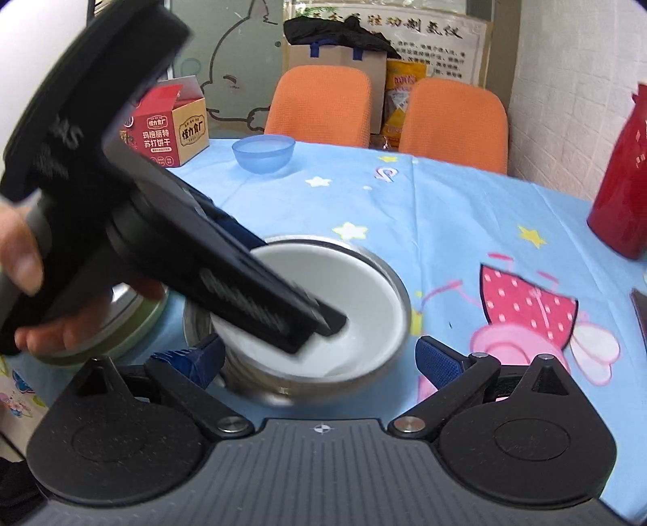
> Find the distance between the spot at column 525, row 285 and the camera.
Depth: 262 mm.
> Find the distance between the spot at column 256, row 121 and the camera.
Depth: 1502 mm.
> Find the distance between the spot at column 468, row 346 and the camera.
Depth: 208 mm.
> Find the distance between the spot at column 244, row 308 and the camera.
Depth: 97 mm.
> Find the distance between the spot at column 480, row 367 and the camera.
Depth: 81 mm.
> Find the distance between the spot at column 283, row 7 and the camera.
Depth: 1045 mm.
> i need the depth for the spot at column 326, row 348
Looks like 203 mm.
